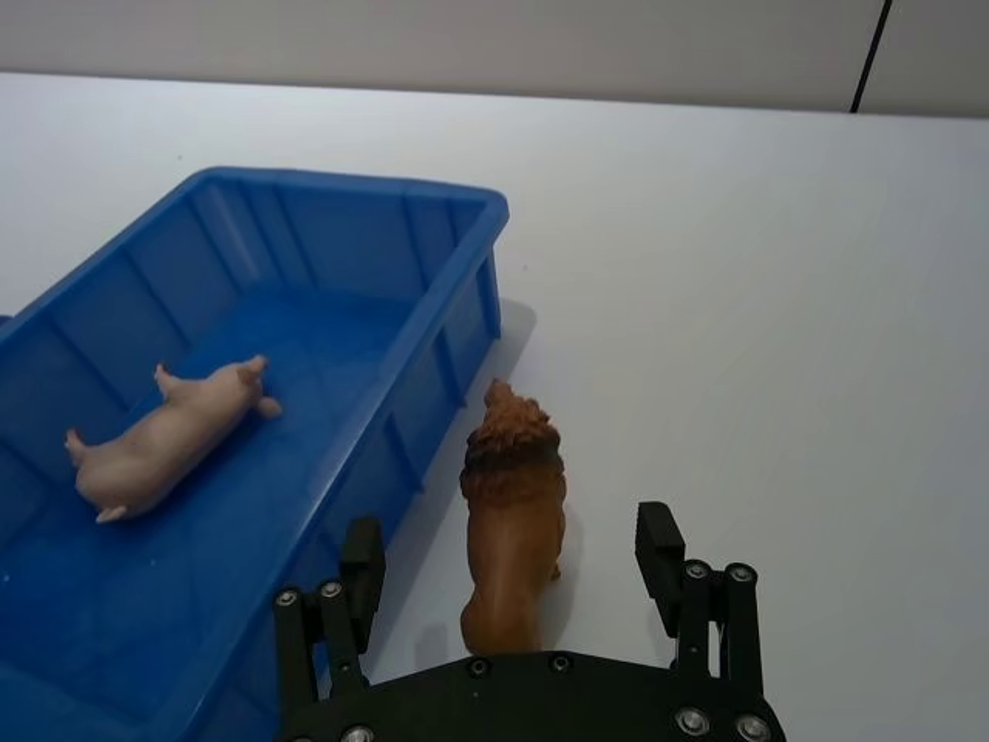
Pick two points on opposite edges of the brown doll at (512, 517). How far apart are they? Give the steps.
Real span ≈ 3.0 cm
Endpoints: (469, 517), (564, 517)
Apparent span = 564 − 469 = 95 px
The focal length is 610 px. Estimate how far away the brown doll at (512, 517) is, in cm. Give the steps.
Distance from the camera = focal length × real span ÷ apparent span = 610 × 3.0 ÷ 95 = 19.3 cm
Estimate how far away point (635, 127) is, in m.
0.426
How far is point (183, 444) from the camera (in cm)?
25.2
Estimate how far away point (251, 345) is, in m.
0.322
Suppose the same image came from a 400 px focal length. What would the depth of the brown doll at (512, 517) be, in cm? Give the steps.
Distance from the camera = focal length × real span ÷ apparent span = 400 × 3.0 ÷ 95 = 12.6 cm
